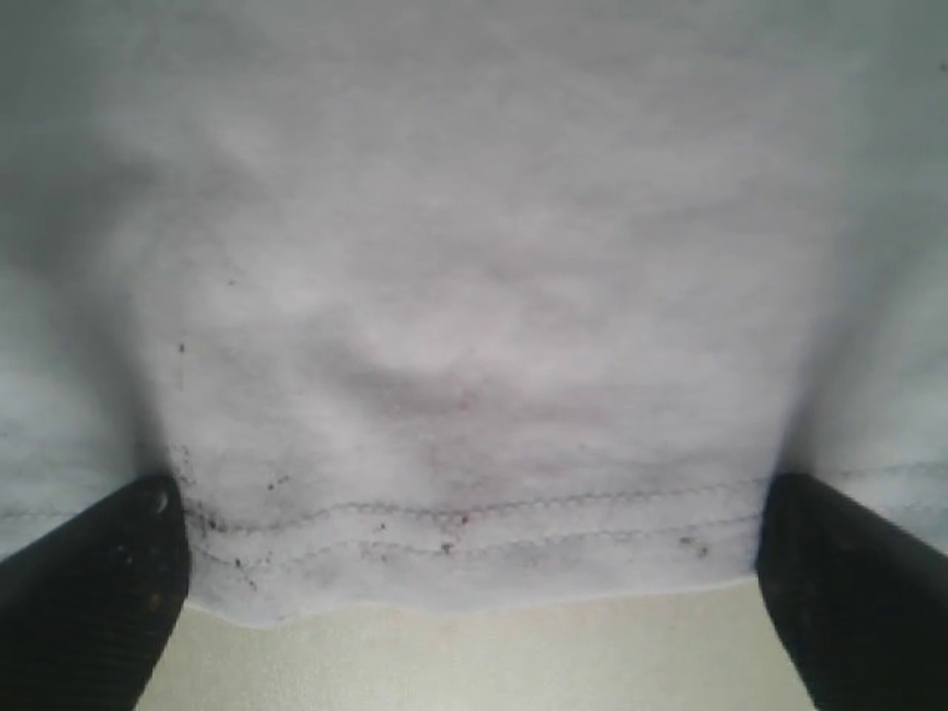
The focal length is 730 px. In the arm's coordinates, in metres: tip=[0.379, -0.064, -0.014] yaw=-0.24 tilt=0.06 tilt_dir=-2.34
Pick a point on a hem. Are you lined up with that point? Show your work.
Hem: at (474, 533)
Going straight down, the gripper lands at: (481, 523)
Offset right in the picture ≈ 0.000 m
Offset up in the picture ≈ -0.002 m
Picture right, in the arm's axes = (cos(yaw), sin(yaw)) = (cos(-0.24), sin(-0.24)) = (0.971, -0.238)
Picture up, in the arm's axes = (-sin(yaw), cos(yaw)) = (0.238, 0.971)
Move = offset right × picture right + offset up × picture up = 0.000 × (0.971, -0.238) + (-0.002) × (0.238, 0.971) = (0.000, -0.002) m
Target = tip + move = (0.379, -0.064) + (0.000, -0.002) = (0.379, -0.066) m
Length of the move = √(0.000² + (-0.002)²) = 0.002 m
Lined up (within 0.02 m)? 0.002 < 0.02, so yes
